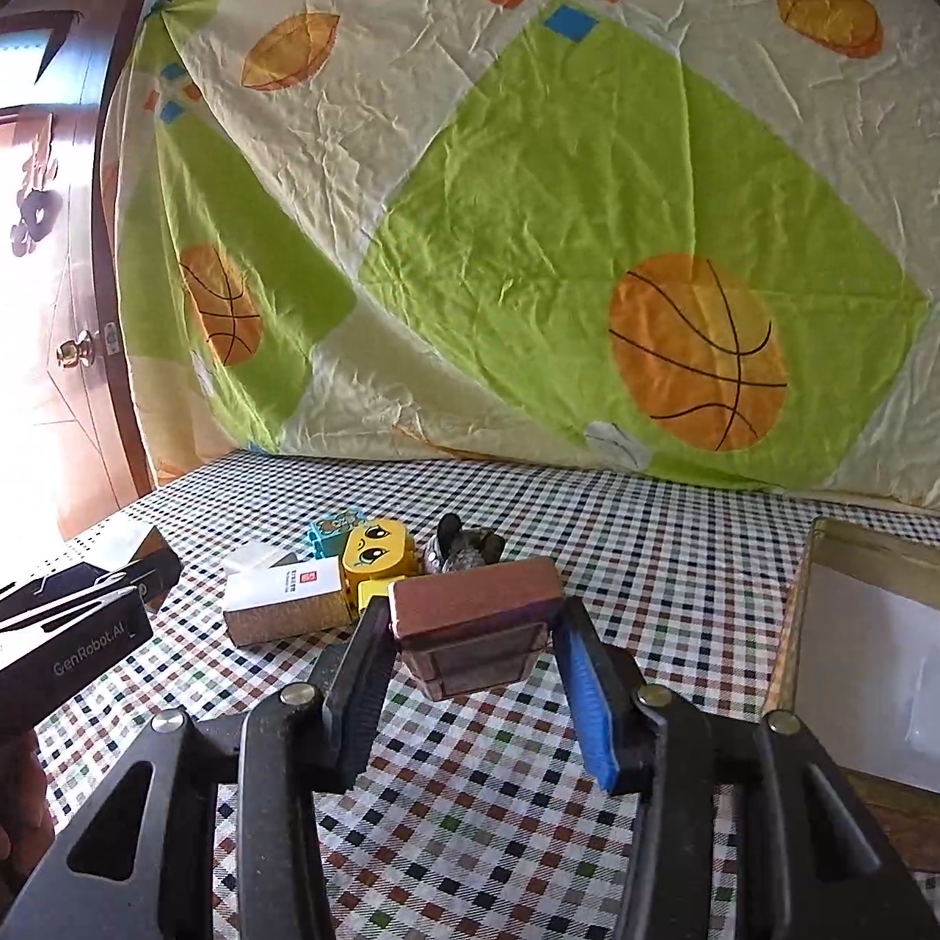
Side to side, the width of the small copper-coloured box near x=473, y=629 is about 37 mm.
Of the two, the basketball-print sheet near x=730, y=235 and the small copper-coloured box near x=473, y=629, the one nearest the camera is the small copper-coloured box.
